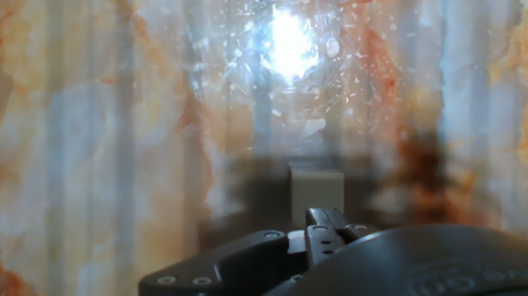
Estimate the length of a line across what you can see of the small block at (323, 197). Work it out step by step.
Actual size ≈ 3.1 cm
Edges: (290, 197), (343, 197)
Apparent size = 343 - 290 = 53 px
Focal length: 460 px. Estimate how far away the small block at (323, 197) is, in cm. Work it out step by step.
Distance from the camera = focal length × actual size / apparent size = 460 × 3.1 / 53 = 26.9 cm
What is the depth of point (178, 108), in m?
0.30
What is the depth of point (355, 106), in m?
0.30
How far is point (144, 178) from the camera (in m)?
0.30
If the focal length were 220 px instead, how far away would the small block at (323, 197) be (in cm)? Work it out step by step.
Distance from the camera = focal length × actual size / apparent size = 220 × 3.1 / 53 = 12.9 cm
